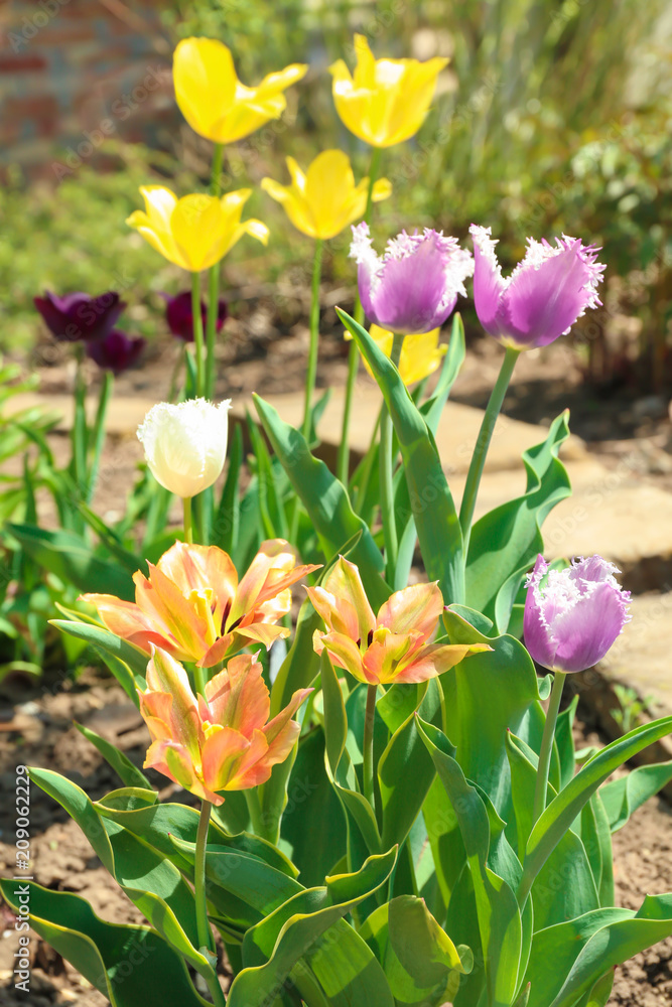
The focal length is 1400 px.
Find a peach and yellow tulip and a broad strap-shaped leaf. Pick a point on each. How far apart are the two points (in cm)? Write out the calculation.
Peach and yellow tulip: at (205, 601), depth ≈ 79.5 cm
Broad strap-shaped leaf: at (419, 471), depth ≈ 87.1 cm
Offset in the image plane ≈ 14.7 cm
Depth offset = 87.1 - 79.5 = 7.6 cm
Total distance = √(offset in the image plane² + depth offset²) = √(14.7² + 7.6²) = 16.5 cm
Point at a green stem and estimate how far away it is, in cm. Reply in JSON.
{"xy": [355, 352], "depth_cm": 106.4}
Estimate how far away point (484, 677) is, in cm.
82.7
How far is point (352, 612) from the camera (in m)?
0.805
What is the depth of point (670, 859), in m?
1.126
